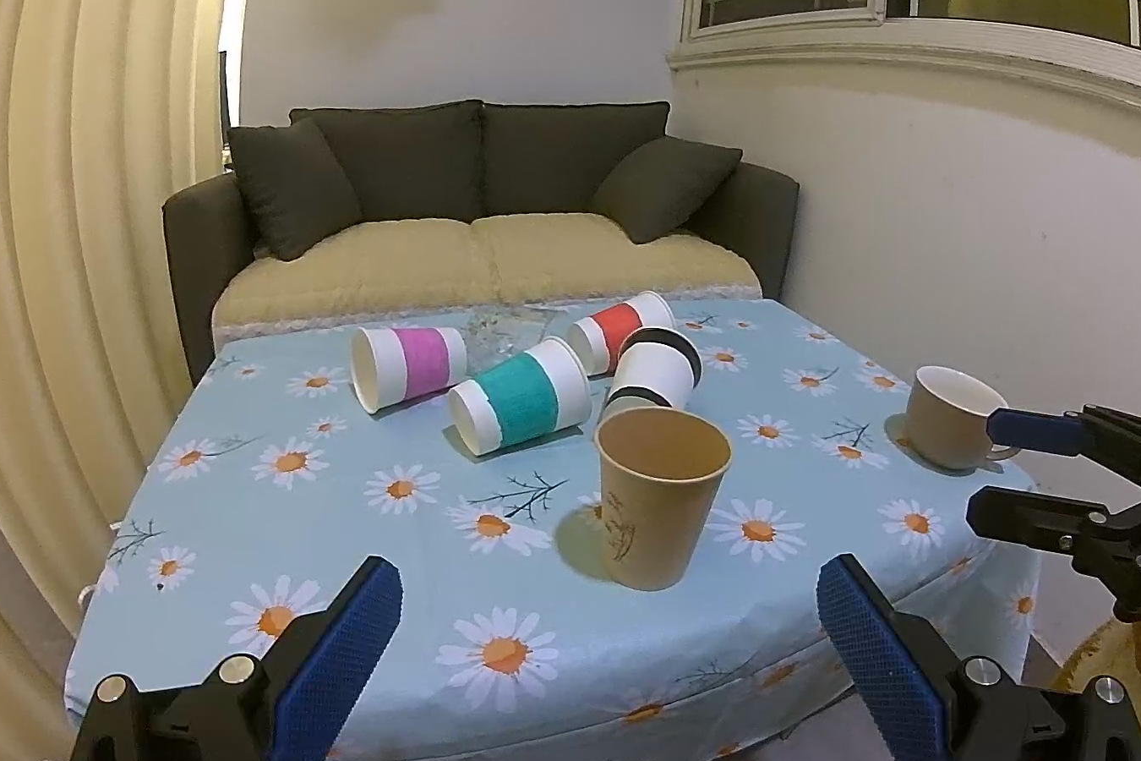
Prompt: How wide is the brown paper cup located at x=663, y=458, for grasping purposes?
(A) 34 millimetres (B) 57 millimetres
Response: (B)

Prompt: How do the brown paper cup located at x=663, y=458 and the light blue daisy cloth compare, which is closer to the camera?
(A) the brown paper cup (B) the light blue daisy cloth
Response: (B)

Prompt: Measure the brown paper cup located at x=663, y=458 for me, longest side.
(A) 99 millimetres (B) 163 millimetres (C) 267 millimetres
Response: (A)

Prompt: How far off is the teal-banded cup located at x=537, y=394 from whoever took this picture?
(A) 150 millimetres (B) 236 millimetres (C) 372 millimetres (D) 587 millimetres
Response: (C)

